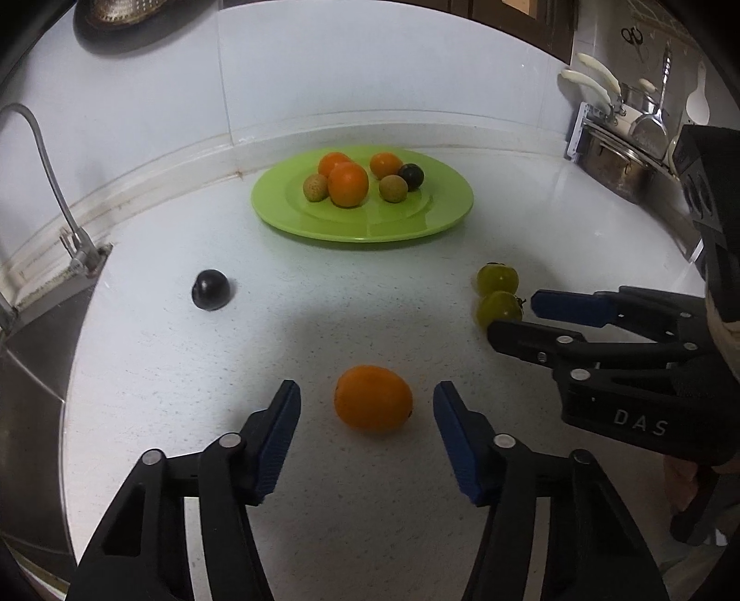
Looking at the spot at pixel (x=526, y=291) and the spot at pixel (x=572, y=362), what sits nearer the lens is the spot at pixel (x=572, y=362).
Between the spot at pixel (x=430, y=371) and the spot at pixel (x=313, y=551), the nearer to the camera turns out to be the spot at pixel (x=313, y=551).
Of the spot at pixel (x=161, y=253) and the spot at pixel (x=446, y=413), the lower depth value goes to the spot at pixel (x=446, y=413).
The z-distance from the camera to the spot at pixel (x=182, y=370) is 0.146 m.
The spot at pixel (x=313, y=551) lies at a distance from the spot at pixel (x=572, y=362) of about 0.134 m.
